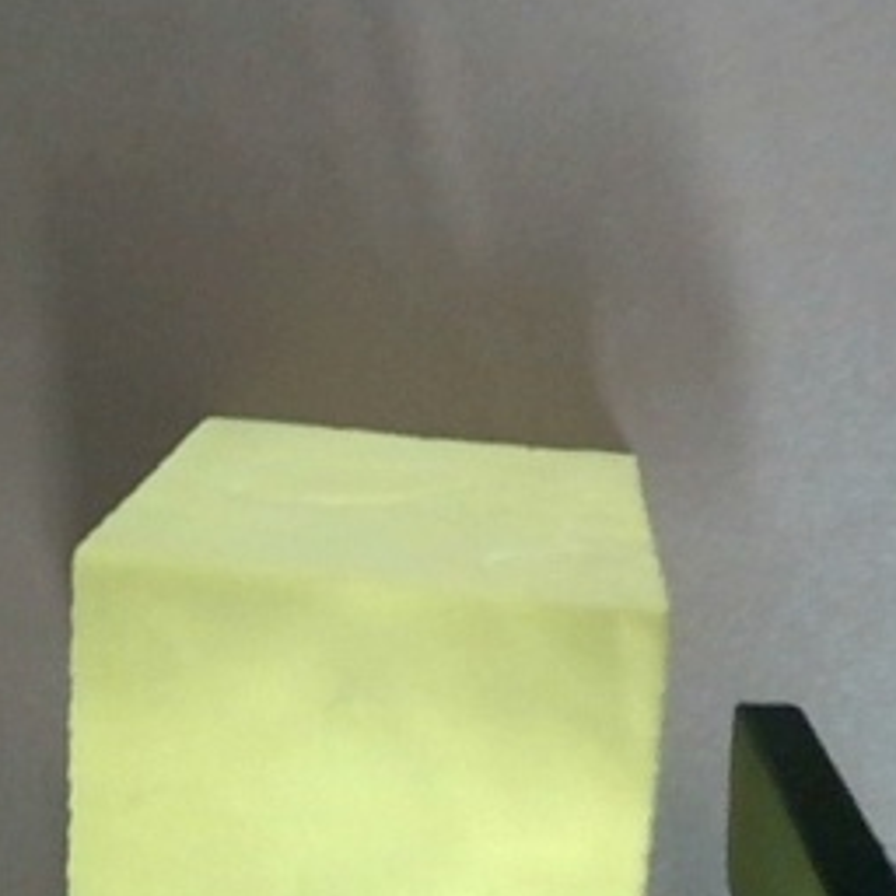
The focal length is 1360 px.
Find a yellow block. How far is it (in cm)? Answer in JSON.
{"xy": [358, 754], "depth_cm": 14.4}
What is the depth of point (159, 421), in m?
0.20
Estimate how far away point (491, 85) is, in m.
0.19
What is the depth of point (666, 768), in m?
0.20
